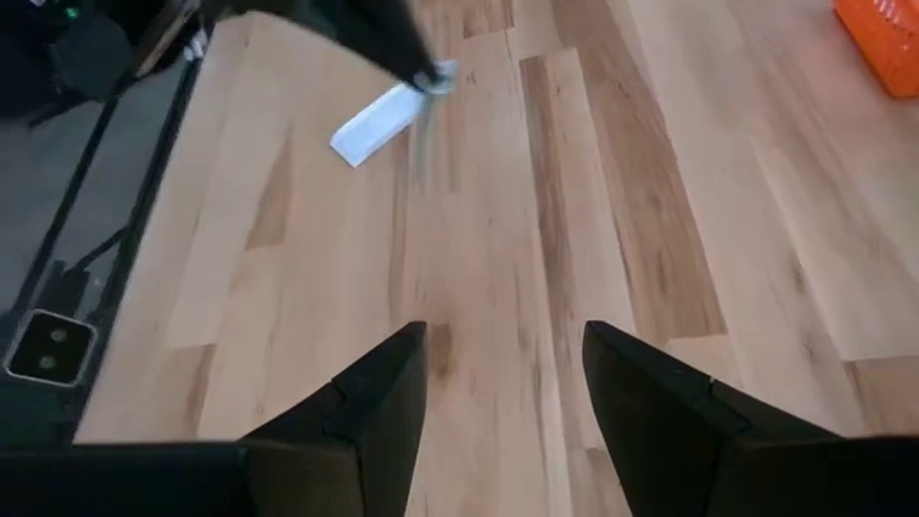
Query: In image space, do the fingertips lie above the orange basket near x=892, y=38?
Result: no
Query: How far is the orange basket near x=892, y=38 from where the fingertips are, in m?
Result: 0.296 m
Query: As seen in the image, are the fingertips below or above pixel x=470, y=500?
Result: above
